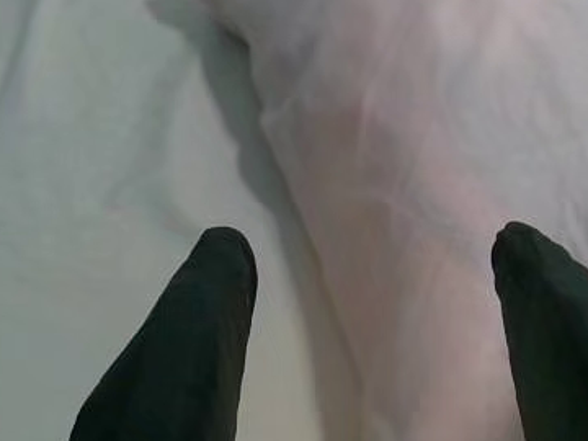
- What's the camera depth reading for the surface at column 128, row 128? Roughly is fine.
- approximately 48 cm
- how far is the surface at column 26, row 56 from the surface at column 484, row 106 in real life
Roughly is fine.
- approximately 39 cm
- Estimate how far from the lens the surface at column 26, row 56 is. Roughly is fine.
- approximately 53 cm
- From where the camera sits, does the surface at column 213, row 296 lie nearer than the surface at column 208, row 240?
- yes
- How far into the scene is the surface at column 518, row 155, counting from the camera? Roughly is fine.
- approximately 29 cm
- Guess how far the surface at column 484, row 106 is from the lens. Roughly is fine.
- approximately 30 cm
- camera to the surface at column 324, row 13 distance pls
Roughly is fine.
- approximately 36 cm
